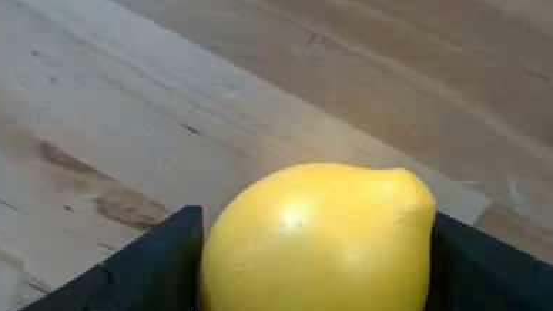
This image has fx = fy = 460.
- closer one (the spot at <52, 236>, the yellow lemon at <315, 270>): the yellow lemon at <315, 270>
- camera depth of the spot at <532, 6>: 8.4 cm
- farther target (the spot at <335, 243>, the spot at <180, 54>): the spot at <180, 54>
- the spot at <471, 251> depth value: 7.9 cm
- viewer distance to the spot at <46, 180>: 12.3 cm
